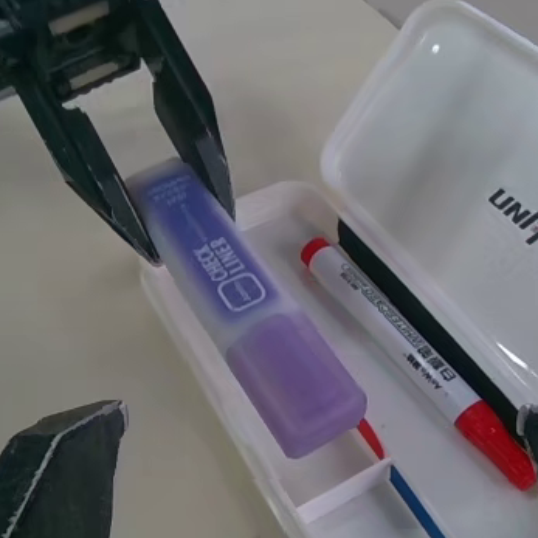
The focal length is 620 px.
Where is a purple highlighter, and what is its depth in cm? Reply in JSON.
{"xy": [296, 385], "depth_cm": 16.1}
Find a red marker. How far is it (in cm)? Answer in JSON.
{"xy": [338, 276], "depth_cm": 24.9}
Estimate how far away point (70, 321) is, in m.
0.25
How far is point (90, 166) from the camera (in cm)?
18.9
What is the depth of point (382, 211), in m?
0.26
